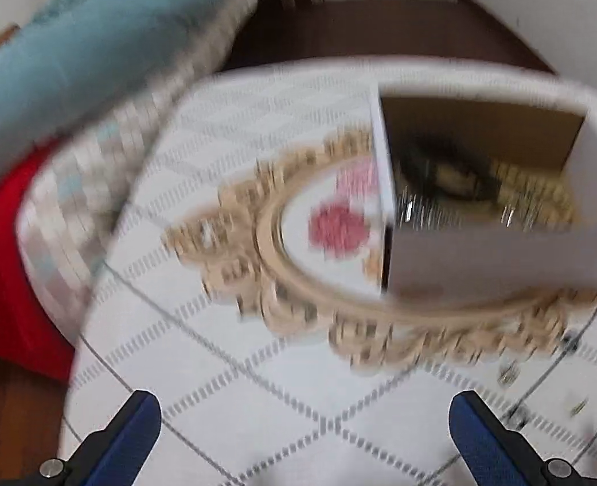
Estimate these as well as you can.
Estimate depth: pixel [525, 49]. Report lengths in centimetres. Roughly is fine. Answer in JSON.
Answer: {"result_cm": 115}
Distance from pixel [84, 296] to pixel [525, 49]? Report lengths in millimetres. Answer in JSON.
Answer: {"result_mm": 1739}
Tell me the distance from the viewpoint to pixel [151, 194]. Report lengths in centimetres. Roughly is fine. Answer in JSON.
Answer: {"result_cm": 30}
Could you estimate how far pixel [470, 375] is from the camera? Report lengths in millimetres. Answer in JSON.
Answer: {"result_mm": 171}
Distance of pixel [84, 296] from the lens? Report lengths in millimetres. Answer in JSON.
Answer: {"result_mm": 283}
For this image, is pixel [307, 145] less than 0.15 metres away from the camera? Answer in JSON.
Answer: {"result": false}
